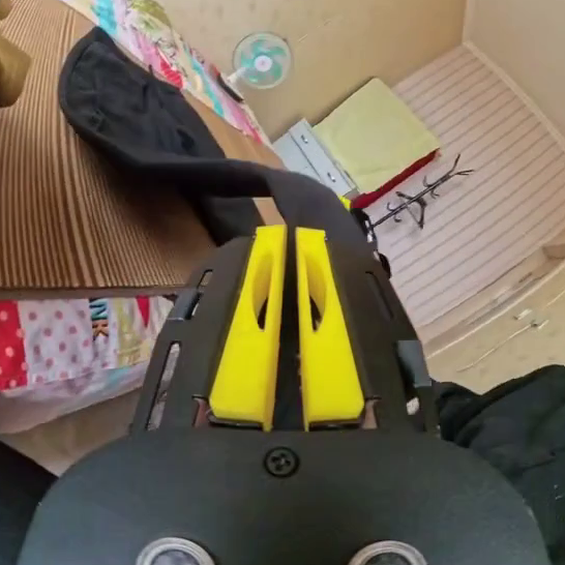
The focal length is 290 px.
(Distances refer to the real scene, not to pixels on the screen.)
the point at 473,6 to the point at 247,122 straight line	2.5 m
more distant: the point at 247,122 or the point at 370,30	the point at 370,30
lens-to-point at 525,334 distance	1.2 m
front-most of the point at 58,388, the point at 417,248	the point at 58,388
the point at 473,6 depth	1.5 m
the point at 487,260 camera depth	2.4 m
Euclidean the point at 487,260–the point at 525,334	1.5 m
